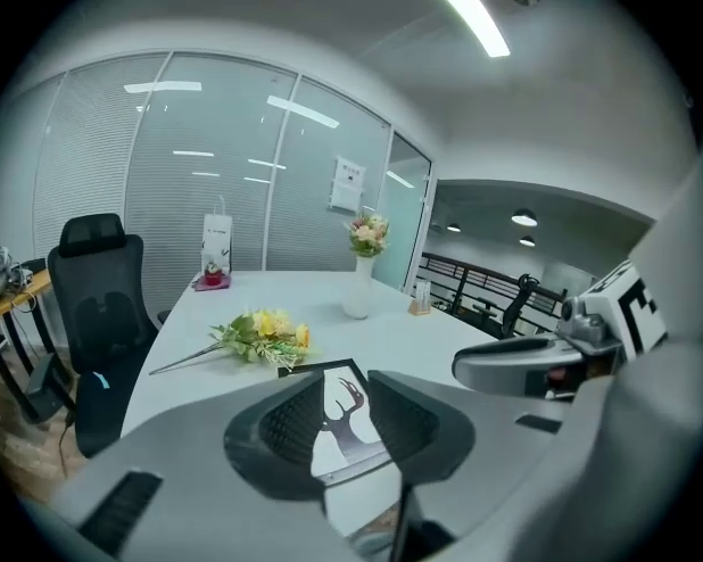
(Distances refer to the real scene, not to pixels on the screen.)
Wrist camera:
### Measure how far pixel column 484, row 228 and pixel column 303, row 370 are from each other. Roughly is fine. Reply in plain English.
They're about 5.0 m apart.

### What's the distance from my viewpoint to pixel column 484, row 228? Roughly is fine. Reply in plain English.
About 3.6 m.

### What distance separates pixel column 415, row 217 from pixel column 356, row 315? Roughly is fine. Reply in plain English.
My estimate is 2.2 m.

